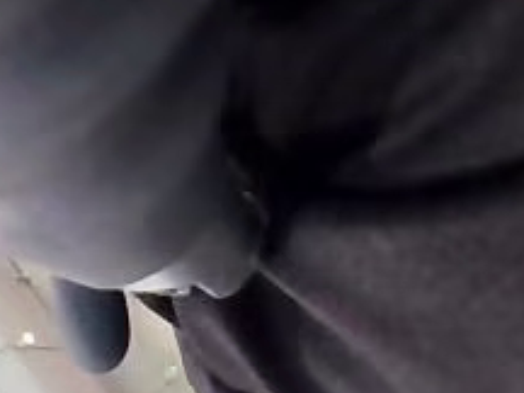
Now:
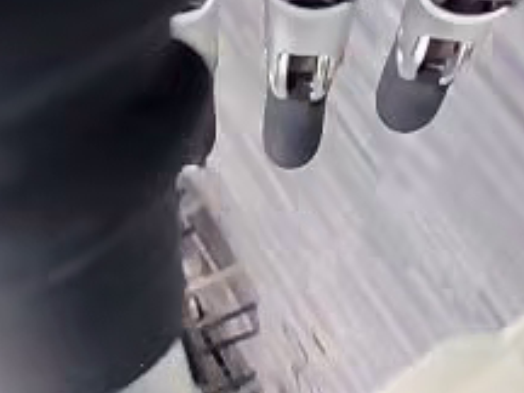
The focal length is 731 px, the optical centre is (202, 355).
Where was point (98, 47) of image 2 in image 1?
on the gripper
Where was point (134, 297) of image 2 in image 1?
on the gripper
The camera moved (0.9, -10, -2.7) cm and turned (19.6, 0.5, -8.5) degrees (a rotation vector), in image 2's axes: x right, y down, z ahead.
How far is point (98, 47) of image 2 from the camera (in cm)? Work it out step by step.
Same point in image 1: it moves with the camera, so can't triangulate
Estimated depth ~ 6.3 cm
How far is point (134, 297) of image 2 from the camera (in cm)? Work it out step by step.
Same point in image 1: it moves with the camera, so can't triangulate
Estimated depth ~ 8.6 cm
